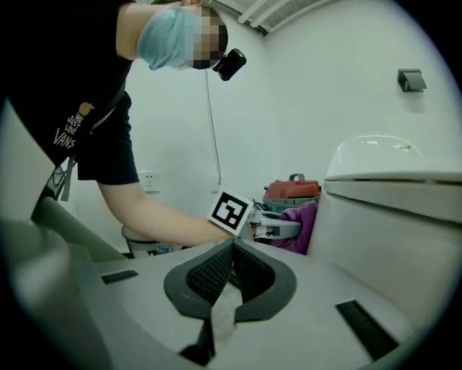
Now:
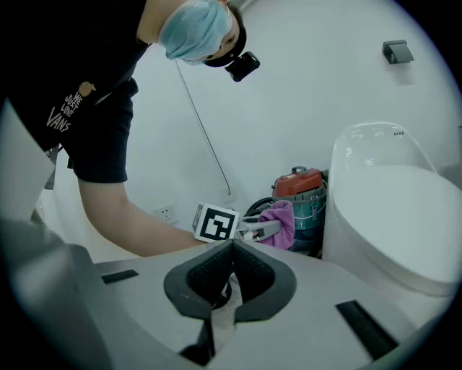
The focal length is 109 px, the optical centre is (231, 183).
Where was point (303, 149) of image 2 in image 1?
[306, 164]
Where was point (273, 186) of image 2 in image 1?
[266, 188]
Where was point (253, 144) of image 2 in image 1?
[256, 146]
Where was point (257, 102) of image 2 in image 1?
[270, 111]
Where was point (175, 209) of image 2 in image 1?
[159, 179]
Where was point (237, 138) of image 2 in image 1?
[242, 135]
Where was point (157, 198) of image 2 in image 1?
[147, 162]
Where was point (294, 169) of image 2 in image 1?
[292, 176]
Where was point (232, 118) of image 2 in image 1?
[241, 117]
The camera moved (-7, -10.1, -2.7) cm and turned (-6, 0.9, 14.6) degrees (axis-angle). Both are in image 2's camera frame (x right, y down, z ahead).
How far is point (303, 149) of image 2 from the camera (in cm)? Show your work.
Same point in image 1: (306, 164)
Lens distortion: too large to triangulate
Depth by eye: about 75.0 cm
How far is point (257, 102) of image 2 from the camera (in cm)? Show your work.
Same point in image 1: (270, 111)
Lens distortion: too large to triangulate
Depth by eye: about 80.9 cm
